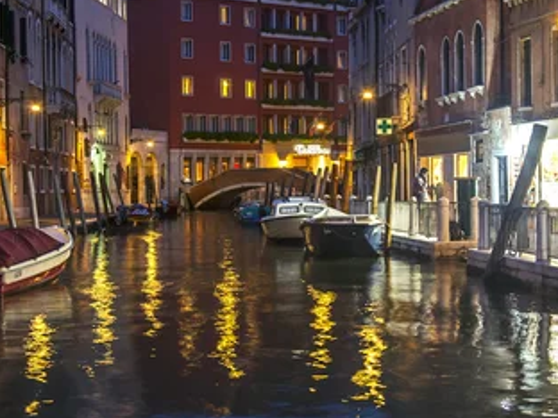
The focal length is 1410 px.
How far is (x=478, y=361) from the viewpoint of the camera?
13.2 meters

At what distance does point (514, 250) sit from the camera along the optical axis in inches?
931

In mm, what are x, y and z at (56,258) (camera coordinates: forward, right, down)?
(23814, -3727, 823)

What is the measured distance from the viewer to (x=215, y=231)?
49437 millimetres

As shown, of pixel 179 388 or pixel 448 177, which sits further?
pixel 448 177

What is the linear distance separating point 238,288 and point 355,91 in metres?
40.4

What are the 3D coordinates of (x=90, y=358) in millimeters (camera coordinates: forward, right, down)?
(13697, -1815, 1438)

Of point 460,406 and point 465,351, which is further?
point 465,351

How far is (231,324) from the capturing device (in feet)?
55.7

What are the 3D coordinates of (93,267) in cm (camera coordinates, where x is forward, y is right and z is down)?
(2878, -375, 118)

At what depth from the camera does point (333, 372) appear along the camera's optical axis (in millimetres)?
12454

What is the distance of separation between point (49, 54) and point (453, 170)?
22116 millimetres

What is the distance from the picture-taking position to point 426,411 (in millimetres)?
10331

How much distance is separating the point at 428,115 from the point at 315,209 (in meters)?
5.05

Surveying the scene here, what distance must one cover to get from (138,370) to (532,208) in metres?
11.1

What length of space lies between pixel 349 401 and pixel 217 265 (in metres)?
18.6

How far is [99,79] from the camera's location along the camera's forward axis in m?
68.6

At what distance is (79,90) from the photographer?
2528 inches

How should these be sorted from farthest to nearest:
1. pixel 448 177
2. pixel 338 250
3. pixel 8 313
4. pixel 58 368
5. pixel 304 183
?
pixel 304 183, pixel 448 177, pixel 338 250, pixel 8 313, pixel 58 368

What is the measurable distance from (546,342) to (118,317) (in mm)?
5871

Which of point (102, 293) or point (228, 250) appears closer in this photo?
point (102, 293)

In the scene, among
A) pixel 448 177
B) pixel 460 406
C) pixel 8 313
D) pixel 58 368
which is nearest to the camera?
pixel 460 406

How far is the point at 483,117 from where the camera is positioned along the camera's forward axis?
36990mm
